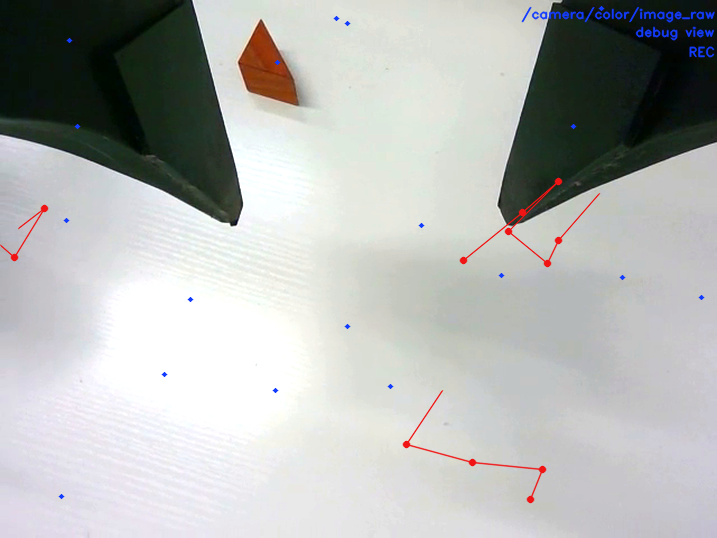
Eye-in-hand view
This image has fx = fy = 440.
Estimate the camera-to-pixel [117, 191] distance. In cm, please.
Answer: ~30.1 cm
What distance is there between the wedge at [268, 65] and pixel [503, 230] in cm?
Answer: ~19.5 cm
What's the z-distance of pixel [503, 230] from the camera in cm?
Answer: ~29.2 cm
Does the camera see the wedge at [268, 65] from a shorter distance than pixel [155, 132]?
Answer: No
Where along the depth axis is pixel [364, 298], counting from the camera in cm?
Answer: ~27.8 cm
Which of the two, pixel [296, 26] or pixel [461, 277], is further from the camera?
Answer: Pixel [296, 26]
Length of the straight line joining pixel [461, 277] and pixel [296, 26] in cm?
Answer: ~23.6 cm
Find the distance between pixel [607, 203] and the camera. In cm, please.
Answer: ~29.8 cm
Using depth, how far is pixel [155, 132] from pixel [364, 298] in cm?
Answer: ~20.4 cm
